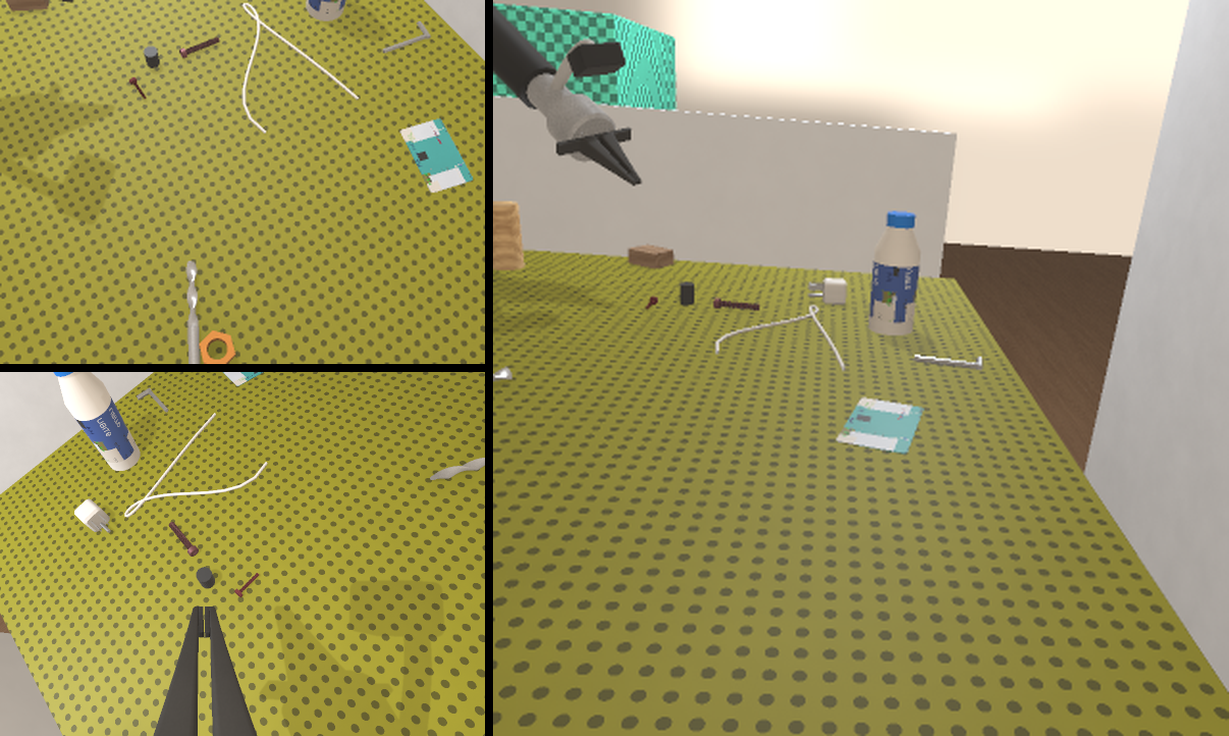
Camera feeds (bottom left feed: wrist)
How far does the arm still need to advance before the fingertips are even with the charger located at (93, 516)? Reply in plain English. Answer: Along the gripper's pointing direction, the charger located at (93, 516) lies ahead of the fingertips by 7.6in.
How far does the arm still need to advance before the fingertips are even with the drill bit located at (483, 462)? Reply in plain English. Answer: Along the gripper's pointing direction, the drill bit located at (483, 462) lies ahead of the fingertips by 7.0in.
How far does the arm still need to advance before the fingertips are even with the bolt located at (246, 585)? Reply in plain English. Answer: Along the gripper's pointing direction, the bolt located at (246, 585) lies ahead of the fingertips by 3.9in.
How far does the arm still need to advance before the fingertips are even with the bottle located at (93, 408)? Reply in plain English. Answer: Along the gripper's pointing direction, the bottle located at (93, 408) lies ahead of the fingertips by 9.8in.
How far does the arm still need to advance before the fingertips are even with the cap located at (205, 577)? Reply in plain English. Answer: Along the gripper's pointing direction, the cap located at (205, 577) lies ahead of the fingertips by 4.0in.
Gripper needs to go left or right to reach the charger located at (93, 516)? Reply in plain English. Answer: Horizontally, the charger located at (93, 516) is offset from the gripper to the left.
